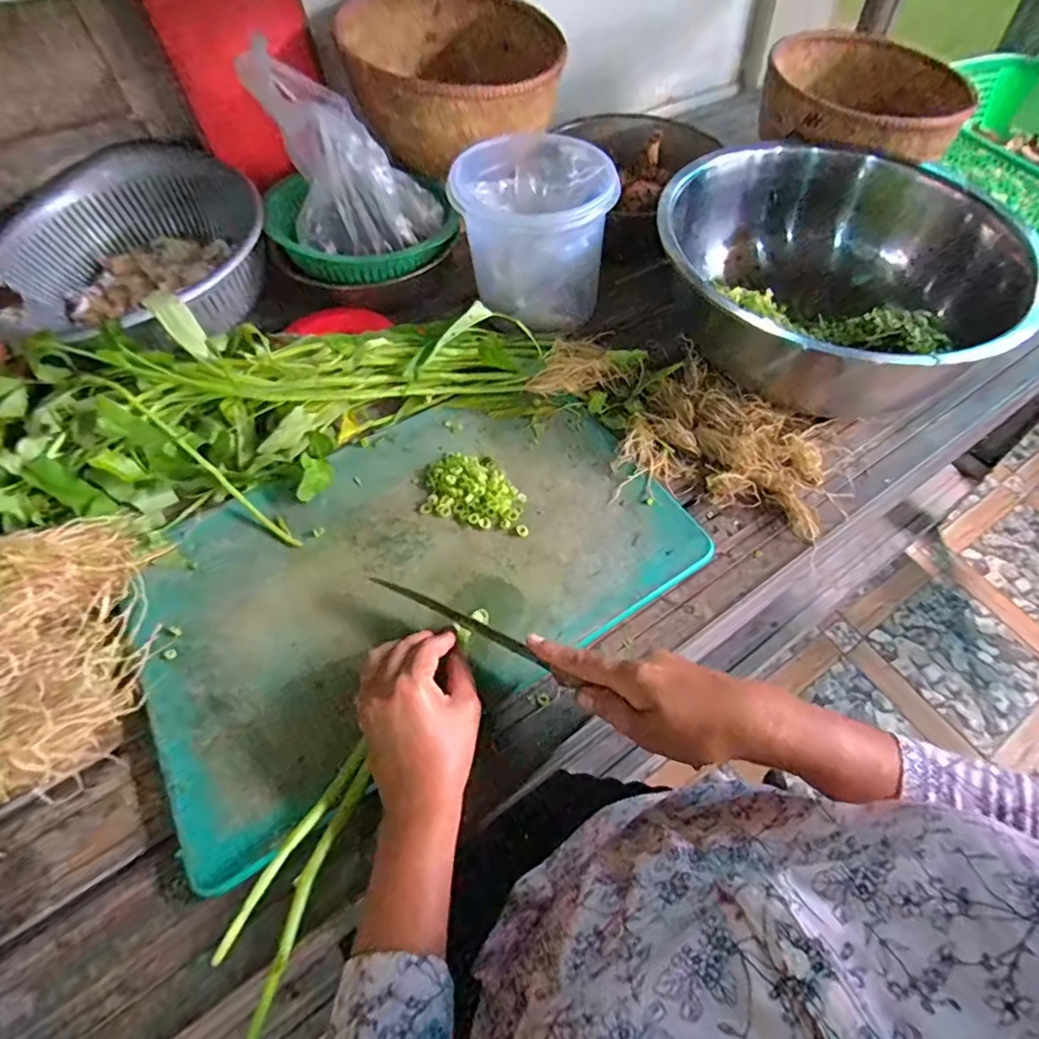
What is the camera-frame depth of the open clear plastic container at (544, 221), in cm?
66.5
